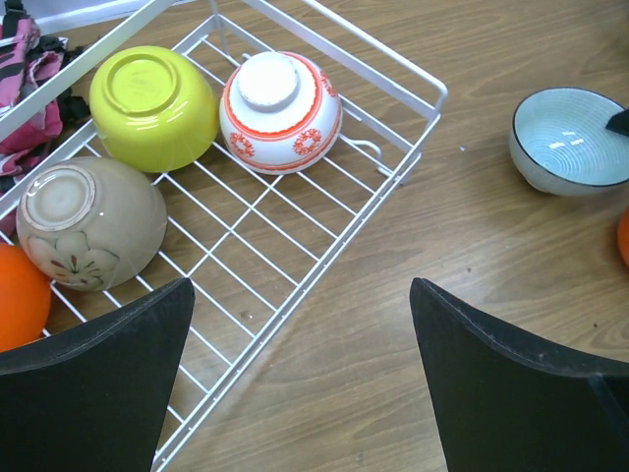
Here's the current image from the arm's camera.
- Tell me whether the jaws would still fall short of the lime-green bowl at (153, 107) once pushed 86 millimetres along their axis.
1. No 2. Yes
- 2
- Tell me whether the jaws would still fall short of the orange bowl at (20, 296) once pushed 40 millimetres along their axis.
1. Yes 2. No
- 1
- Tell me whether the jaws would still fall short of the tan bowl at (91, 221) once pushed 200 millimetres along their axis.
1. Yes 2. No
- 2
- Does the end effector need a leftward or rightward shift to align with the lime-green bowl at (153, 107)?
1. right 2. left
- 2
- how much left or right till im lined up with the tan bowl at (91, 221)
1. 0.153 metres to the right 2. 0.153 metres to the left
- 2
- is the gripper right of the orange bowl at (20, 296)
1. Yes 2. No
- 1
